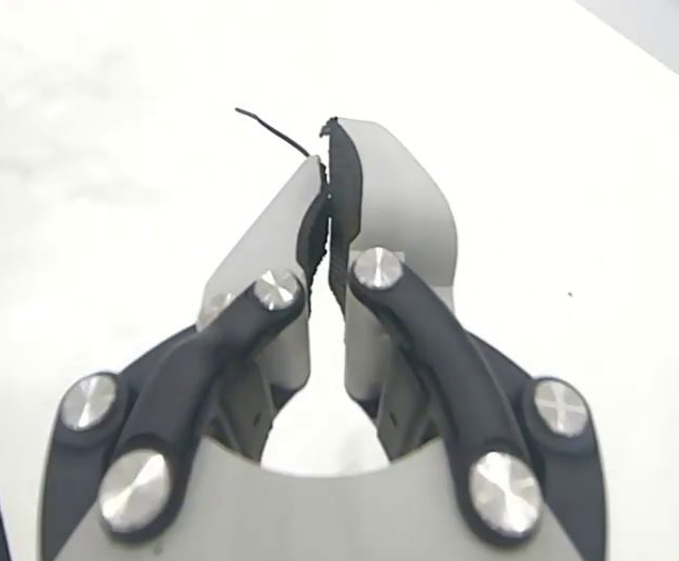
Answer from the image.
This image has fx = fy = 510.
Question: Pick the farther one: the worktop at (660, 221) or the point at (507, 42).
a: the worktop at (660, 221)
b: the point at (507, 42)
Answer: b: the point at (507, 42)

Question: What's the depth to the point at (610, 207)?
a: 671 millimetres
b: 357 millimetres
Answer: b: 357 millimetres

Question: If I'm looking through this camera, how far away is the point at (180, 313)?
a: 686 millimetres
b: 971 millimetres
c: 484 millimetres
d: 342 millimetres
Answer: d: 342 millimetres

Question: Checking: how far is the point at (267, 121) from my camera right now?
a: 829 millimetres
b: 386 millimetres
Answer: b: 386 millimetres

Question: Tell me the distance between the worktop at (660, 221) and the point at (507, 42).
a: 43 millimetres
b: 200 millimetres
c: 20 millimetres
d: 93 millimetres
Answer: b: 200 millimetres

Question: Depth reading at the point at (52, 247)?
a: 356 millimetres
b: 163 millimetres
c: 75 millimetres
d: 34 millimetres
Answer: a: 356 millimetres

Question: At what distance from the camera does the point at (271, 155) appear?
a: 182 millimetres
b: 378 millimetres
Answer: b: 378 millimetres

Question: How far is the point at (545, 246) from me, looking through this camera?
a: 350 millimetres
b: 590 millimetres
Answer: a: 350 millimetres

